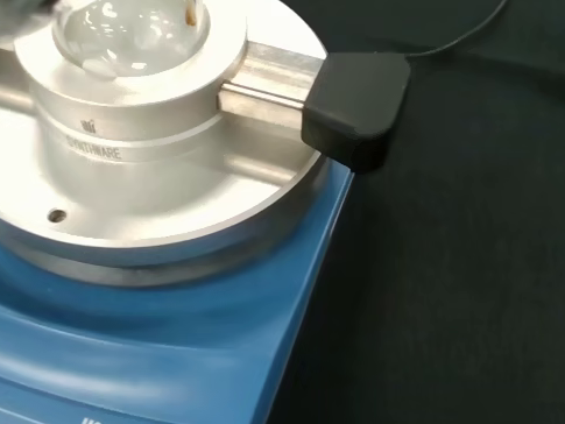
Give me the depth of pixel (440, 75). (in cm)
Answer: 40.7 centimeters.
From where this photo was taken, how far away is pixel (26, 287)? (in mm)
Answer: 252 millimeters.
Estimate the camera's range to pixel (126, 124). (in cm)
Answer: 23.4 centimeters.
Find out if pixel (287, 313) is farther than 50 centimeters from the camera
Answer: No.
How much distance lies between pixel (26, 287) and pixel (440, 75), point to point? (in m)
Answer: 0.259 meters.
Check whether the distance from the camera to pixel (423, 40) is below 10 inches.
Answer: No.
